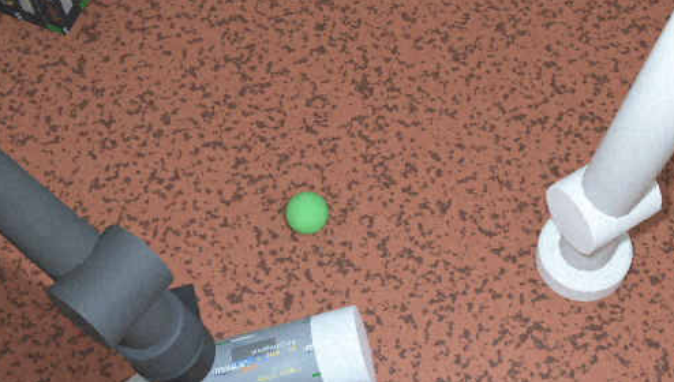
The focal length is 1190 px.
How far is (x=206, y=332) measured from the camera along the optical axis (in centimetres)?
101.2

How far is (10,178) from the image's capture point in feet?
2.987

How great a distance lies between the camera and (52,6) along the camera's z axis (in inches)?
53.72

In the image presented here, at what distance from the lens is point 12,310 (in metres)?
1.259

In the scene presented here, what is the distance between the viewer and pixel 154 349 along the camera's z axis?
0.949 m

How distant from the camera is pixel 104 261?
878mm

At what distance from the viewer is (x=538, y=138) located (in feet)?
4.372

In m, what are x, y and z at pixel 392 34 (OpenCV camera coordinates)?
(0.065, -0.183, 1.403)

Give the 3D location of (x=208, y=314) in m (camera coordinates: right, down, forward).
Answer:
(-0.134, 0.129, 1.249)

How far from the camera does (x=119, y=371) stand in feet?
4.014

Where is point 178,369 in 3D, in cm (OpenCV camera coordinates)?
(-13.0, 14.6, 98.2)

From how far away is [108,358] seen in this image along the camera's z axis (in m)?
1.231
